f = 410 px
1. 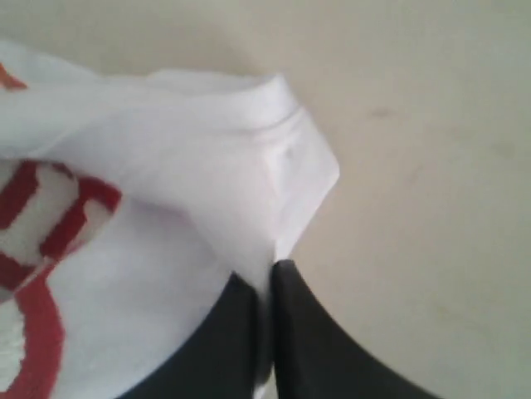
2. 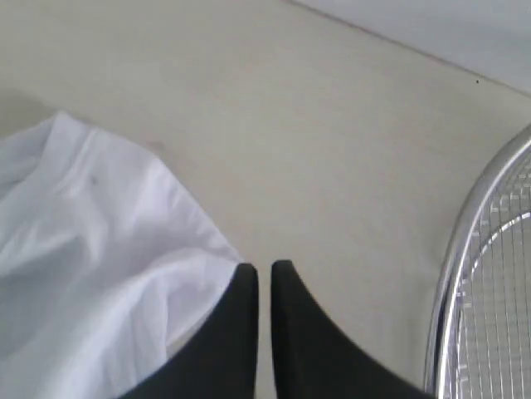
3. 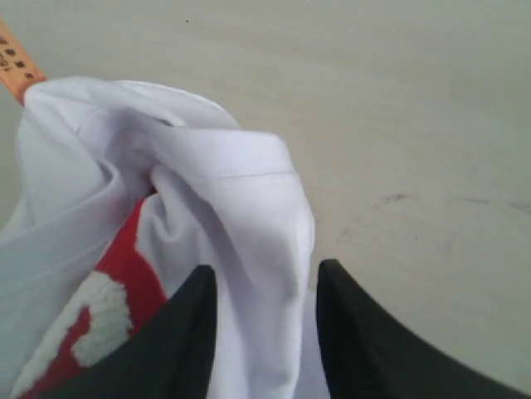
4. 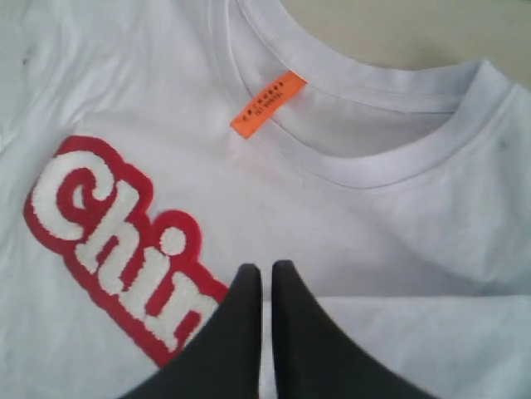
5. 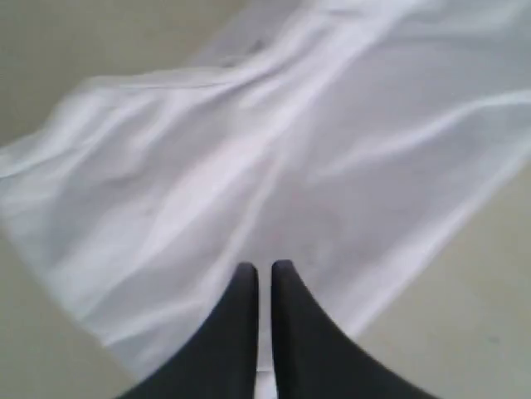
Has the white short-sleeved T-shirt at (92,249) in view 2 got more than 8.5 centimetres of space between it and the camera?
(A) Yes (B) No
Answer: (A)
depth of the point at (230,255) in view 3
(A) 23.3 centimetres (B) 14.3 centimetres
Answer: (B)
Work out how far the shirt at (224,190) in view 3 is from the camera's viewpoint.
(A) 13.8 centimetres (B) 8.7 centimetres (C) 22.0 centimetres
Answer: (A)
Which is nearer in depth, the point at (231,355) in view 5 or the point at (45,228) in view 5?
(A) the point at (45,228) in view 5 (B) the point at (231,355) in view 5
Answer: (B)
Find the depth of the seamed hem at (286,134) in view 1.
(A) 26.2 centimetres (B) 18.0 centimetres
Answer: (B)
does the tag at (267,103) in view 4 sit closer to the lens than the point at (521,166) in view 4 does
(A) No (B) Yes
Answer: (A)
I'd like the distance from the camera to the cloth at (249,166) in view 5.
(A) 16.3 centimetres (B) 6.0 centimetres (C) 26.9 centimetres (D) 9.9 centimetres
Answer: (C)
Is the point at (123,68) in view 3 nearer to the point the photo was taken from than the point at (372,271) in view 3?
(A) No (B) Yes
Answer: (A)
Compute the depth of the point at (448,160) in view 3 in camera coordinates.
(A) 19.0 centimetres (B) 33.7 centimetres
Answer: (A)
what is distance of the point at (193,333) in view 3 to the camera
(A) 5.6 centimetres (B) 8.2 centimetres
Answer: (B)
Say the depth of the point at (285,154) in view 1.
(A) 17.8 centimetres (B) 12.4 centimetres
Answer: (A)
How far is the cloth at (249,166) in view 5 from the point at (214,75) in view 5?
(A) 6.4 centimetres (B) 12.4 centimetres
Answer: (A)
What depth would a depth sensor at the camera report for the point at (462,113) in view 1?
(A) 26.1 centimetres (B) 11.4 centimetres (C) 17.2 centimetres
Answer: (C)
